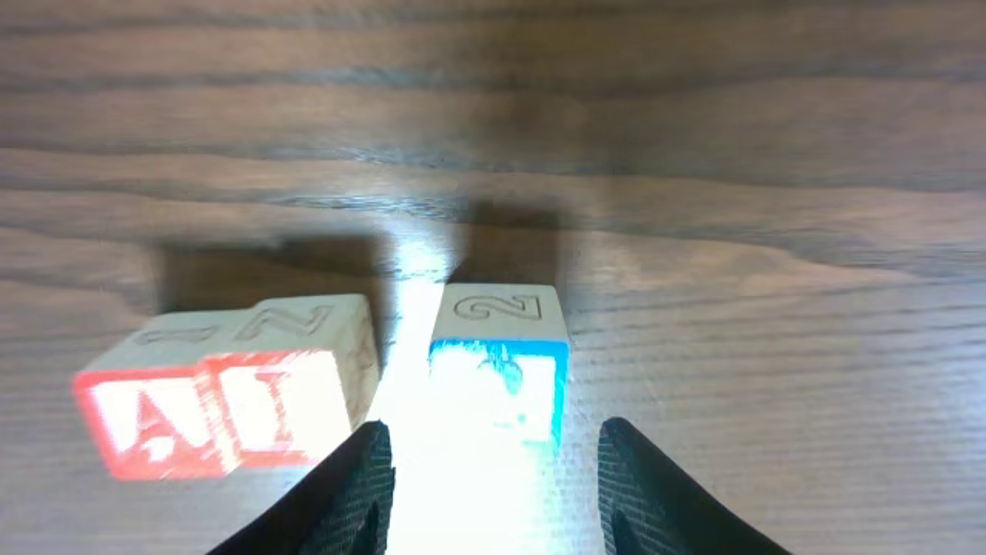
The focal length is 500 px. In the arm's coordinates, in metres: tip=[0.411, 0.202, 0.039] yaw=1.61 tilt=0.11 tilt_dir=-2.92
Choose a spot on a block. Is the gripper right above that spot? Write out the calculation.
Block: pixel (498, 353)
Where the gripper would land: (489, 415)
Gap right in the image ≈ 0.002 m
Gap up in the image ≈ 0.015 m
Image right, in the arm's axes = (cos(yaw), sin(yaw)) = (cos(1.61), sin(1.61)) = (-0.039, 0.999)
Image up, in the arm's axes = (-sin(yaw), cos(yaw)) = (-0.999, -0.039)
Move = gap right * image right + gap up * image up = 0.002 * (-0.039, 0.999) + 0.015 * (-0.999, -0.039) = (-0.015, 0.001) m
New position = tip + move = (0.411, 0.202) + (-0.015, 0.001) = (0.396, 0.203) m
Length of the move = sqrt((-0.015)^2 + 0.001^2) = 0.015 m
Lined up (within 0.02 m)? 0.015 < 0.02, so yes
